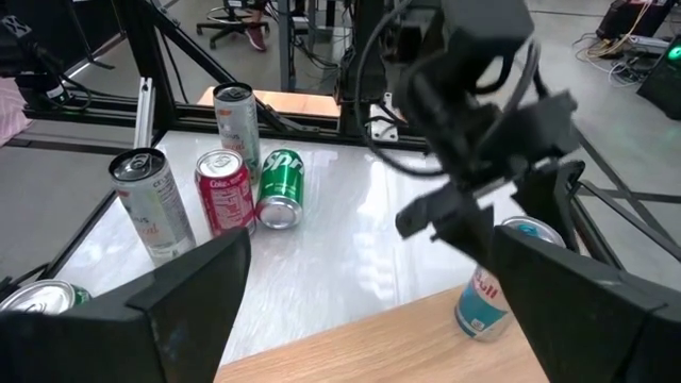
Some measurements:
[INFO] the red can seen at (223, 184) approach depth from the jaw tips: 11.5 in.
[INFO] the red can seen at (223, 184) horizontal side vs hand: Left.
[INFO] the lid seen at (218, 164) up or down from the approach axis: Down.
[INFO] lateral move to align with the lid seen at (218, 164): 6.2 in to the left.
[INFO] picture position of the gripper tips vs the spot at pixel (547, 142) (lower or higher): Lower.
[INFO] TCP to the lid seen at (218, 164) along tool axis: 12.3 in.
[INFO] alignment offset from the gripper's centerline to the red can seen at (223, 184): 5.8 in to the left and 3.2 in down.
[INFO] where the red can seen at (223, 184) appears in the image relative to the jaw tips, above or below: Above.
